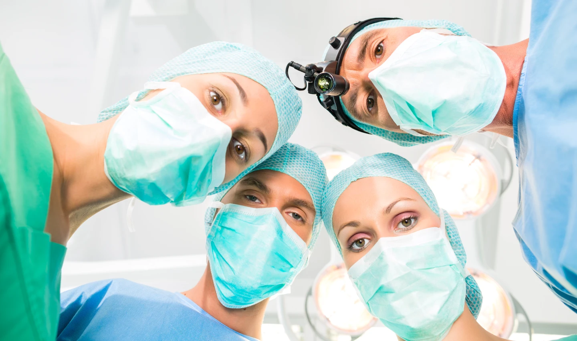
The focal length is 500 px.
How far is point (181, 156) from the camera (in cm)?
50.8
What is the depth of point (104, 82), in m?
0.84
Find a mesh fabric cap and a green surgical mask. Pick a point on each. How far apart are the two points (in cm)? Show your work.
Mesh fabric cap: pixel (237, 65), depth ≈ 58.2 cm
Green surgical mask: pixel (441, 84), depth ≈ 55.6 cm
Difference across the image ≈ 23.1 cm
Depth difference = 58.2 − 55.6 = 2.6 cm
Distance = √(difference across the image² + depth difference²) = √(23.1² + 2.6²) = 23.2 cm
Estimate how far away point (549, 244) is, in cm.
50.7
